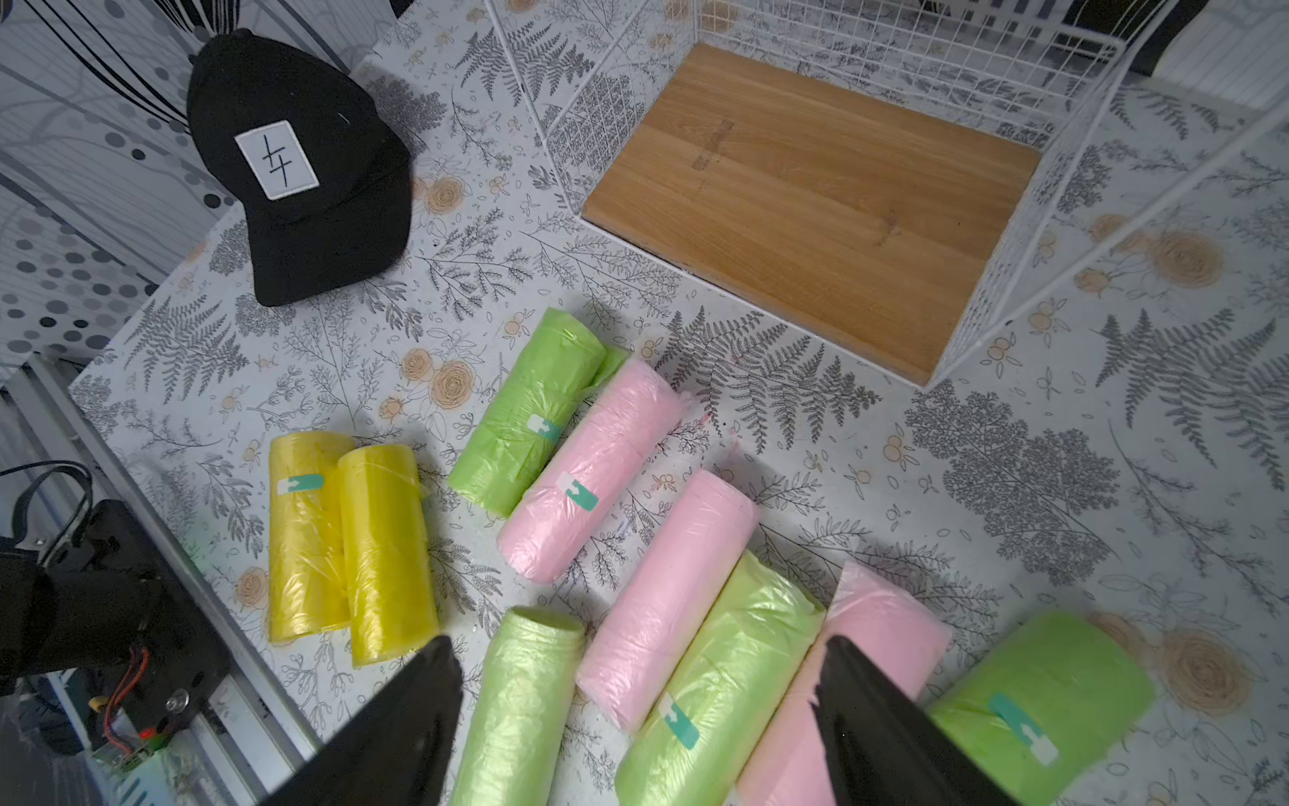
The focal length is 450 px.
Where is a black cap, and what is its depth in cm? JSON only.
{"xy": [279, 113], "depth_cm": 37.8}
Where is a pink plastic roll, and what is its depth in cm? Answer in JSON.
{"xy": [566, 505], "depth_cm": 28.0}
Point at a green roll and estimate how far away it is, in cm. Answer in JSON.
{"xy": [695, 740], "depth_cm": 23.4}
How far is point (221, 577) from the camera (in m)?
0.360
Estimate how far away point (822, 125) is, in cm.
36.0
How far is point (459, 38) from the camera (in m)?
0.485
